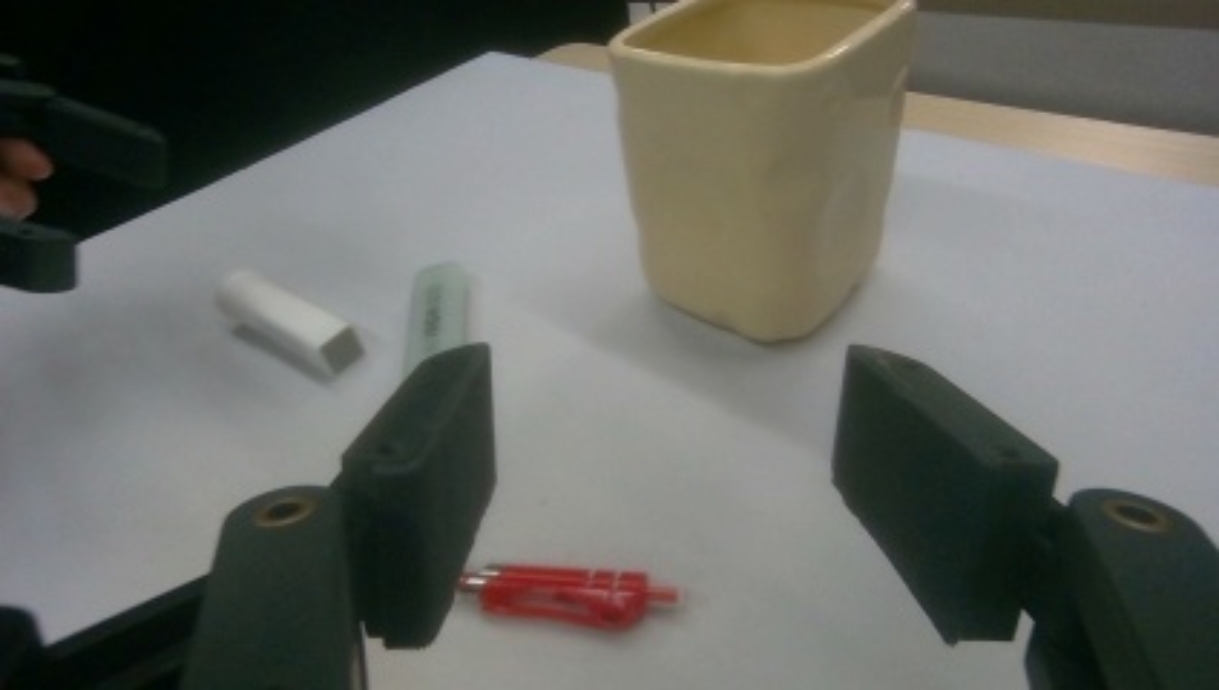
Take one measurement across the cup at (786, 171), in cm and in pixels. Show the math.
True size ≈ 9.8 cm
Opposite edges: (628, 171), (892, 171)
Size in the image = 892 − 628 = 264 px
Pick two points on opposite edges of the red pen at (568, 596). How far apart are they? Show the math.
True size ≈ 1.4 cm
Opposite edges: (567, 623), (570, 571)
Size in the image = √((570 − 567)² + (623 − 571)²) = 52 px
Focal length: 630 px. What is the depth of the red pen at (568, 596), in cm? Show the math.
Distance = focal length × true size / size in the image = 630 × 1.4 / 52 = 17.0 cm
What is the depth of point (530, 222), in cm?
35.1
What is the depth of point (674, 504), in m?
0.21
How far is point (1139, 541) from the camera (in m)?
0.06
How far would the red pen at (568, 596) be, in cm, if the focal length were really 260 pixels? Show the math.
Distance = focal length × true size / size in the image = 260 × 1.4 / 52 = 7.0 cm
